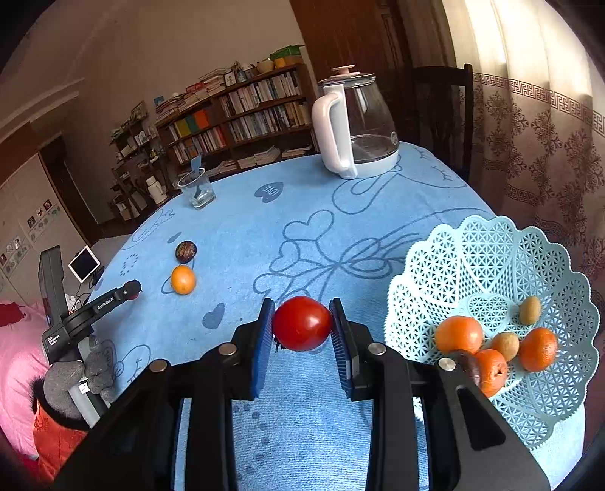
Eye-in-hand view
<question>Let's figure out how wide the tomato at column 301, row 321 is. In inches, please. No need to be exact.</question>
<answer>Probably around 1 inch.</answer>
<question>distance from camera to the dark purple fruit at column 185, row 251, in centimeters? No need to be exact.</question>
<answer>It's 34 centimeters away.</answer>
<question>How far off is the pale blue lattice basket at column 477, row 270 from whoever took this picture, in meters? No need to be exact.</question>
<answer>Depth: 0.18 meters.</answer>
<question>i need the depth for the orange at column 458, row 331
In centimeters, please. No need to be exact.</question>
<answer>Depth: 13 centimeters.</answer>
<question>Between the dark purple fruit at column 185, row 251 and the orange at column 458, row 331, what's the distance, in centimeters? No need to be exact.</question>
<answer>Straight line: 37 centimeters.</answer>
